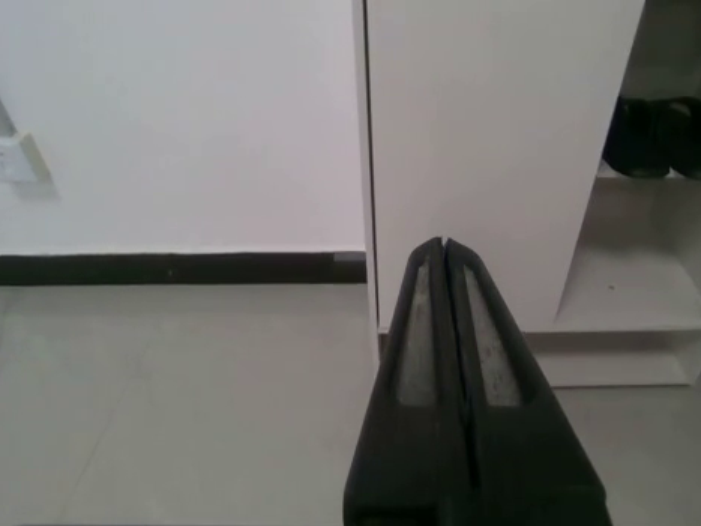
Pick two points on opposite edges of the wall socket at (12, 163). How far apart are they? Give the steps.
Real size ≈ 7.4 cm
Opposite edges: (9, 136), (15, 183)
Size in pixels = √((15 - 9)² + (183 - 136)²) = 47 px
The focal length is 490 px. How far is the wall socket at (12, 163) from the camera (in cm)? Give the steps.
Depth = focal length · real size / size in pixels = 490 · 7.4 / 47 = 77.1 cm
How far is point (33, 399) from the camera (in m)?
0.76
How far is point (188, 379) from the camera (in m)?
0.78
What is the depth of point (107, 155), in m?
0.77
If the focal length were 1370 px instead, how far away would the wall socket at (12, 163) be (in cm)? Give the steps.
Depth = focal length · real size / size in pixels = 1370 · 7.4 / 47 = 215.7 cm
